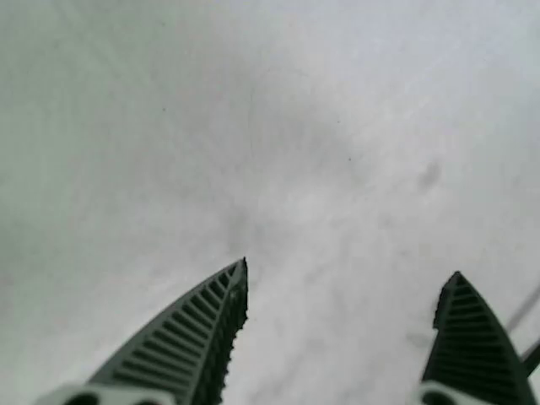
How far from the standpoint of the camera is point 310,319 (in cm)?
15.9

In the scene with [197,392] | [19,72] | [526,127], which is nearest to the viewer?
[197,392]

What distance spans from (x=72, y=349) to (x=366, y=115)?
0.149 m

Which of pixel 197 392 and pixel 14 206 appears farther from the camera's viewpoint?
pixel 14 206

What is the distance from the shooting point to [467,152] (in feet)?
0.559

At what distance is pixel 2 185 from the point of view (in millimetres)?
139

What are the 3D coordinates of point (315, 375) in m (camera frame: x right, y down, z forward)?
(0.019, 0.071, 0.160)

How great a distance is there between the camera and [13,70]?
5.48 inches

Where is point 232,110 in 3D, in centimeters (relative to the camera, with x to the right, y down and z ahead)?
(-1.5, -3.8, 15.2)

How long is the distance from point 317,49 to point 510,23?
0.094 m

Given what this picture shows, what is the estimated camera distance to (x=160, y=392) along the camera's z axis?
76 millimetres

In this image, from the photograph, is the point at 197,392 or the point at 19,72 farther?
the point at 19,72

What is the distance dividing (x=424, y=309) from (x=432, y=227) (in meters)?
0.036

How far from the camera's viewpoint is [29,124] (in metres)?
0.140

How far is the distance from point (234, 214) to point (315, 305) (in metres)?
0.051

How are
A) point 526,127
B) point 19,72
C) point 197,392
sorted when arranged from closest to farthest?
point 197,392 → point 19,72 → point 526,127

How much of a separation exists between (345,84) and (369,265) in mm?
77

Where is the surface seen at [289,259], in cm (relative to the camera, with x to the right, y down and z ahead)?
(0.8, 2.2, 15.7)

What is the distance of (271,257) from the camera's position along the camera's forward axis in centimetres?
15.6

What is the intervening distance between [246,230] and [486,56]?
0.435 feet

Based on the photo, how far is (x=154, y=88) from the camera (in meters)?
0.147

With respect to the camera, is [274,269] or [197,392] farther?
[274,269]

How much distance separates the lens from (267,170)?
155 millimetres
